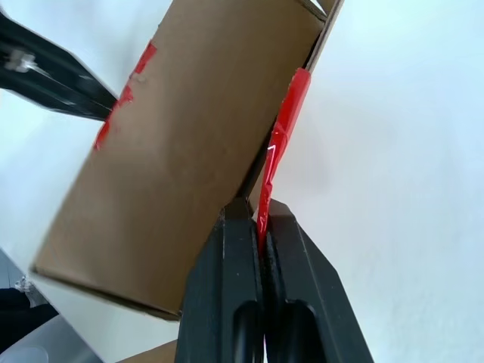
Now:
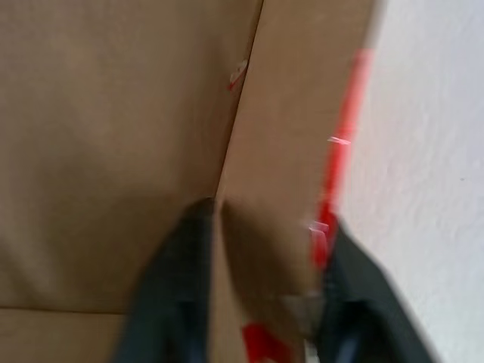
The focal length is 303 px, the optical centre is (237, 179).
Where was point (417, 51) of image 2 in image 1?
[421, 239]
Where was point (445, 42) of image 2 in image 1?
[439, 239]
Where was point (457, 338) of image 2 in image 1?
out of view
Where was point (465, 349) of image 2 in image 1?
out of view
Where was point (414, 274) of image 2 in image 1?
out of view
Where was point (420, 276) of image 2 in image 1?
out of view
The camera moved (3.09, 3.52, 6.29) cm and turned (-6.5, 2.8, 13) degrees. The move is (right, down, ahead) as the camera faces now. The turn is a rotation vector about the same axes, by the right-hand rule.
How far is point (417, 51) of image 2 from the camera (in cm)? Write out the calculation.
Match in image 1: (421, 239)
Lens distortion: small
With the camera's turn undone = (421, 239) rotated by (6.5, -2.8, -13) degrees = (405, 164)
Disparity in y = 164 − 51 = 113 px
Pixels from centre = 164 − 179 = -15 px
Depth = (focal length × move down − pixels from centre × move ahead) ÷ disparity = (303 × 3.52 − (-15) × 6.29) ÷ 113 = (1066.56 − (-94.35)) ÷ 113 = 1160.91 ÷ 113 = 10.3 cm
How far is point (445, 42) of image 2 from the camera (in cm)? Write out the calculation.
Match in image 1: (439, 239)
Lens distortion: small
With the camera's turn undone = (439, 239) rotated by (6.5, -2.8, -13) degrees = (421, 160)
Disparity in y = 160 − 42 = 118 px
Pixels from centre = 160 − 179 = -19 px
Depth = (focal length × move down − pixels from centre × move ahead) ÷ disparity = (303 × 3.52 − (-19) × 6.29) ÷ 118 = (1066.56 − (-119.51)) ÷ 118 = 1186.07 ÷ 118 = 10.1 cm
